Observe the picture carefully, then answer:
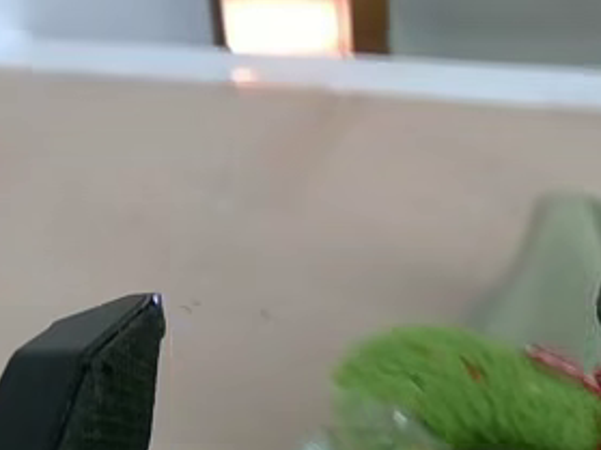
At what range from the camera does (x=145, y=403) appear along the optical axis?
0.091m

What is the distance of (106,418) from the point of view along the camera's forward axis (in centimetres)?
7.8

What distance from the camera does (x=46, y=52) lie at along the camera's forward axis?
847 millimetres

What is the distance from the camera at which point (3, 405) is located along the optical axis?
0.072m

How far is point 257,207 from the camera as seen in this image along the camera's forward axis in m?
0.543

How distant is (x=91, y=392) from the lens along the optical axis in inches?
2.97

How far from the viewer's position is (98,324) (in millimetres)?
89

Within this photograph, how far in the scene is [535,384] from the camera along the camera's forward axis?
0.537 feet
